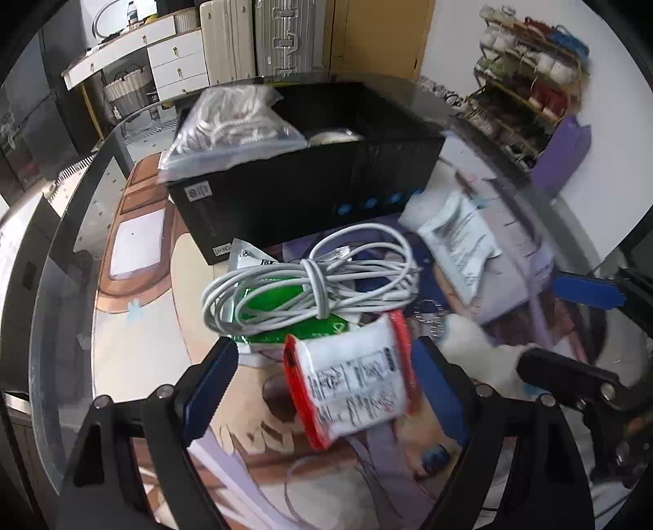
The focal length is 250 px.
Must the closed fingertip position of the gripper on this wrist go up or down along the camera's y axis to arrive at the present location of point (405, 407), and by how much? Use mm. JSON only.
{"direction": "down", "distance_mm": 32}

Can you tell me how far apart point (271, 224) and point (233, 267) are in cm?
3.6

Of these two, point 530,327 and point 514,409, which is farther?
point 530,327

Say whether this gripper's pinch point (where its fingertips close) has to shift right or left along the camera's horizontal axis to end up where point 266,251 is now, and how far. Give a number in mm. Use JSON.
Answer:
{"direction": "left", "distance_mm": 40}

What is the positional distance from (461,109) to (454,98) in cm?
10.3

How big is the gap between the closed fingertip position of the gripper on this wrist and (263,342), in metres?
0.035

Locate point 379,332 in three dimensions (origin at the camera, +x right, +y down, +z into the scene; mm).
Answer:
(26, 30, 116)

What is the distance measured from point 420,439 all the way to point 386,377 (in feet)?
0.180

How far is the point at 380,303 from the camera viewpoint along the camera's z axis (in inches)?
5.26

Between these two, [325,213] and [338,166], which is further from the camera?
[325,213]

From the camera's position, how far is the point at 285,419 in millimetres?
118

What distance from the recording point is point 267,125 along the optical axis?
4.67 inches

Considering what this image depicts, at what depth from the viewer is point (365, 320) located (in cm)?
13.8

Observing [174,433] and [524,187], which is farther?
[524,187]

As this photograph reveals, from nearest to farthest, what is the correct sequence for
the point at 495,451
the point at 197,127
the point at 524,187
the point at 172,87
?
the point at 495,451 < the point at 197,127 < the point at 524,187 < the point at 172,87

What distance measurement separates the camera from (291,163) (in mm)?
123

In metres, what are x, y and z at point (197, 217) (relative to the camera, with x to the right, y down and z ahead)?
(-0.070, -0.030, 0.124)

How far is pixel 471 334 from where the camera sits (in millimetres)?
126

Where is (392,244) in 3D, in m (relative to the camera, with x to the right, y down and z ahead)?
(0.047, -0.019, 0.171)

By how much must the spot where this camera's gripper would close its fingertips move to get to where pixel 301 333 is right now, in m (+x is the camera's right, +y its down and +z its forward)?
(-0.012, -0.001, 0.003)

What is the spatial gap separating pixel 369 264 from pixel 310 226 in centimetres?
4.9

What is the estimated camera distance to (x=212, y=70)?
3.346ft

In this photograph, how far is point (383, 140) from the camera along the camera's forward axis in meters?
0.131

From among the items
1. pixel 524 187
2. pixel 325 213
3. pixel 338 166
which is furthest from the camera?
pixel 524 187

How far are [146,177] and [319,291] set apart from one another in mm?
245

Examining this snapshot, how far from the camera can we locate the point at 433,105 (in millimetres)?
369

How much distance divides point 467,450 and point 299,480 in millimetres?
99
